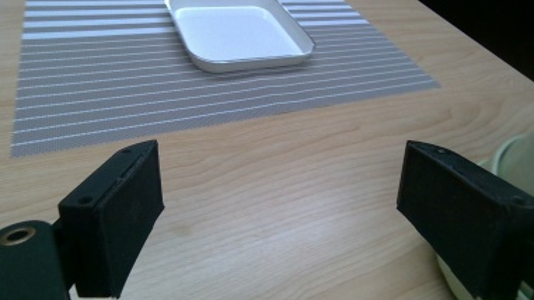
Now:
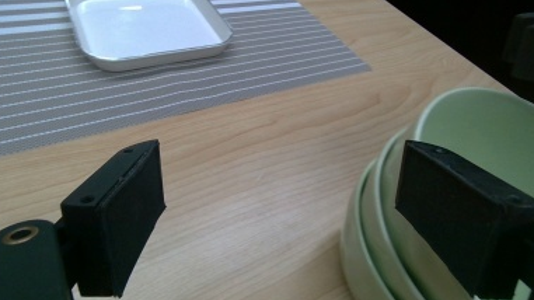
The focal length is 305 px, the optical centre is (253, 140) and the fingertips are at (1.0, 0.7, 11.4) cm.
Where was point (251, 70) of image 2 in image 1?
[331, 80]
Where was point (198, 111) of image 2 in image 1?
[289, 113]
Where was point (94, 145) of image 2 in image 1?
[204, 135]
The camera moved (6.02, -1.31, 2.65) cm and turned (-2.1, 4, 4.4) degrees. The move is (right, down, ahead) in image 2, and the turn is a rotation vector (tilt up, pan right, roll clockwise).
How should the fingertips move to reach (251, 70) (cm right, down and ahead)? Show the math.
Same point in image 1: (331, 80)
Lens distortion: small
Corrected for the turn = (331, 80) rotated by (2.1, -4, -4.4) degrees = (304, 64)
Shift in x = 304 - 251 = 53 px
Pixels from centre = 304 - 253 = 51 px
Depth = (focal length * move right - pixels from centre * move ahead) / shift = (305 * 6.02 - 51 * 2.65) / 53 = (1836.1 - 135.15) / 53 = 1700.95 / 53 = 32.1 cm
Right of the camera = (x - centre x) * depth / focal length = (251 - 253) * 32.1 / 305 = -0.2 cm
Down from the camera = (y - centre y) * depth / focal length = (70 - 140) * 32.1 / 305 = -7.4 cm
Offset = (right, down, depth) - fingertips = (-0.2, -7.4, 32.1) - (1.0, 0.7, 11.4) = (-1.2, -8.1, 20.7) cm
If I closed now, would that point be between the fingertips? no
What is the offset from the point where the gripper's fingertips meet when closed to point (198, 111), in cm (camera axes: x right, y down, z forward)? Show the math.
Same point in image 1: (289, 113)
Lens distortion: small
Corrected for the turn = (289, 113) rotated by (2.1, -4, -4.4) degrees = (265, 100)
Shift in x = 265 - 198 = 67 px
Pixels from centre = 265 - 253 = 12 px
Depth = (focal length * move right - pixels from centre * move ahead) / shift = (305 * 6.02 - 12 * 2.65) / 67 = (1836.1 - 31.8) / 67 = 1804.3 / 67 = 26.9 cm
Right of the camera = (x - centre x) * depth / focal length = (198 - 253) * 26.9 / 305 = -4.9 cm
Down from the camera = (y - centre y) * depth / focal length = (111 - 140) * 26.9 / 305 = -2.6 cm
Offset = (right, down, depth) - fingertips = (-4.9, -2.6, 26.9) - (1.0, 0.7, 11.4) = (-5.9, -3.3, 15.5) cm
If I closed now, would that point be between the fingertips? no
